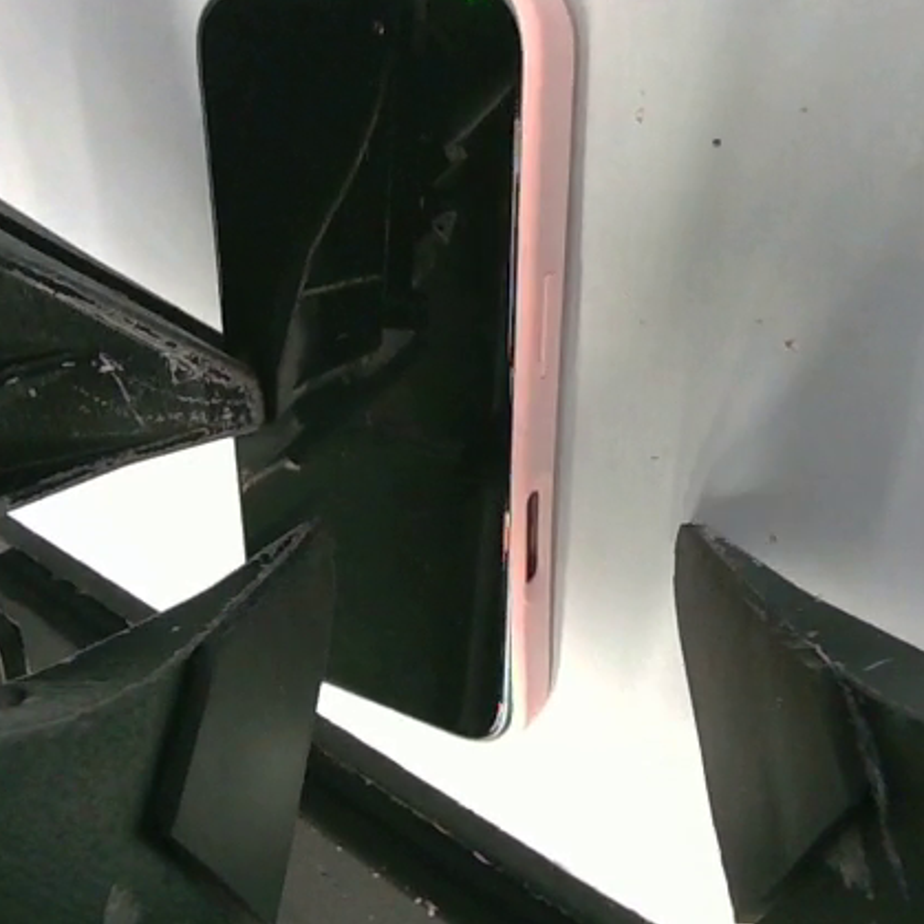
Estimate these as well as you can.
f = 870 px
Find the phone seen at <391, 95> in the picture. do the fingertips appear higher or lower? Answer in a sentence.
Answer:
In the picture, the fingertips appear lower than the phone seen at <391, 95>.
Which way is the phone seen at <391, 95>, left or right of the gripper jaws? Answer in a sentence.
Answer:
To grasp the phone seen at <391, 95>, the jaws have to slide left.
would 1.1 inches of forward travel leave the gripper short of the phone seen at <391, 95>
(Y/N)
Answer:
Y
